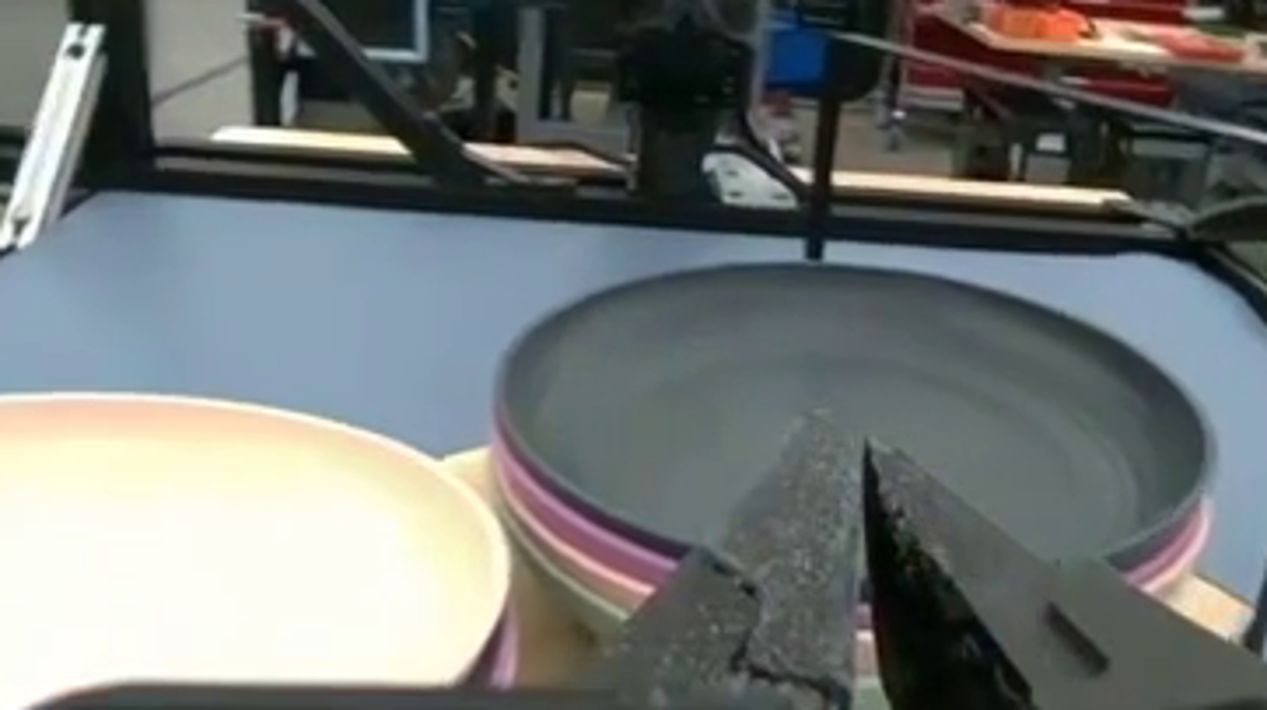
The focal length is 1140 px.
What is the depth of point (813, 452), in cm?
9.4
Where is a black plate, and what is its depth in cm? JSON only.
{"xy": [666, 375], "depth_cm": 34.5}
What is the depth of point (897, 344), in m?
0.368
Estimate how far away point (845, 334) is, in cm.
37.2
